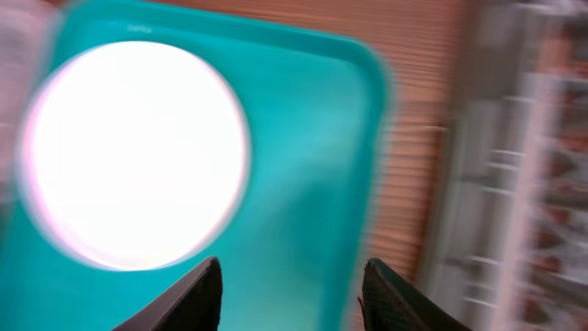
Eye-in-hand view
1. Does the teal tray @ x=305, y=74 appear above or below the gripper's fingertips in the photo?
The teal tray @ x=305, y=74 appears above the gripper's fingertips in the photo.
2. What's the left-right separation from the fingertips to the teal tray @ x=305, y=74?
Relative to the jaws, the side-to-side position of the teal tray is 0.4in to the right.
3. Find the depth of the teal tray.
Measured from the camera, the teal tray is 9.8in away.
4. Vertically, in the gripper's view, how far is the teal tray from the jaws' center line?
From the hand camera's perspective, the teal tray is offset from the gripper centerline by 1.4in up.
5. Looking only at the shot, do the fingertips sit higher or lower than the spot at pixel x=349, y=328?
The fingertips are higher in the shot.
